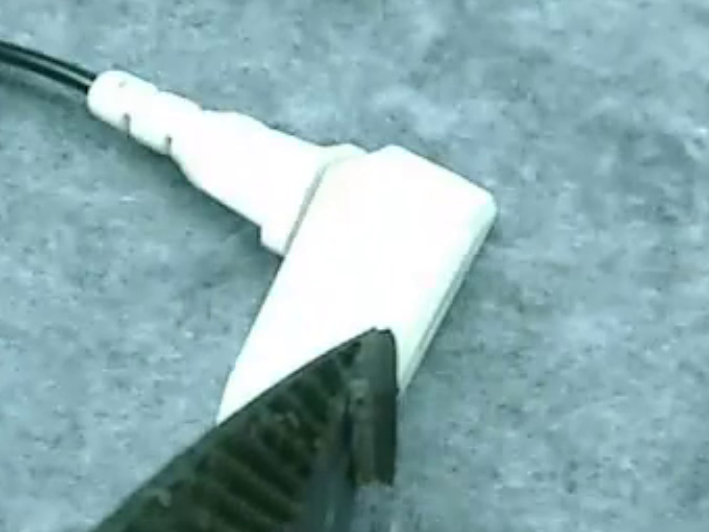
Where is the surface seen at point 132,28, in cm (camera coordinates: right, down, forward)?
(-3.5, -3.8, 15.3)

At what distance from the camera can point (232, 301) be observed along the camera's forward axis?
0.522 feet

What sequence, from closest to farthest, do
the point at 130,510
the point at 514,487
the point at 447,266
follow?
1. the point at 130,510
2. the point at 447,266
3. the point at 514,487

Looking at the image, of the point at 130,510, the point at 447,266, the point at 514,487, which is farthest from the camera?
the point at 514,487

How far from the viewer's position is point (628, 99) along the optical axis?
0.453 ft

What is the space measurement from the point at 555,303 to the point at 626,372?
0.051 ft

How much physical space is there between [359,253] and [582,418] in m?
0.046

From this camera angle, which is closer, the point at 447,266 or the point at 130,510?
the point at 130,510

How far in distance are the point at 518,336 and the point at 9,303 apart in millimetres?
86

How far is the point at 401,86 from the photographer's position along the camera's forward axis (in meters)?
0.146

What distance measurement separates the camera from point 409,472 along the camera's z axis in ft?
0.521

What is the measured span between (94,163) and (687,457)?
0.107m

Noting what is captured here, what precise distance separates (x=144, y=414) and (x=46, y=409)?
17 millimetres

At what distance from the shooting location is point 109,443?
0.170 m

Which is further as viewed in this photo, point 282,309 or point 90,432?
point 90,432

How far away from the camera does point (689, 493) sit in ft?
0.488

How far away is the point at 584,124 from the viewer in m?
0.141

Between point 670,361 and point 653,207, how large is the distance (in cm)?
2.5

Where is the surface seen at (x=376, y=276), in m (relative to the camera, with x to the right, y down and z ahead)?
(0.003, 0.001, 0.135)

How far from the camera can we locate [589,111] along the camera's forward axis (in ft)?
0.459

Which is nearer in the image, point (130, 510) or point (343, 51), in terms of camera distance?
point (130, 510)

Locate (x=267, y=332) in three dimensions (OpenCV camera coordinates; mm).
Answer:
(-13, 10, 144)

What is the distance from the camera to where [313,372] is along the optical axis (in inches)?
4.52
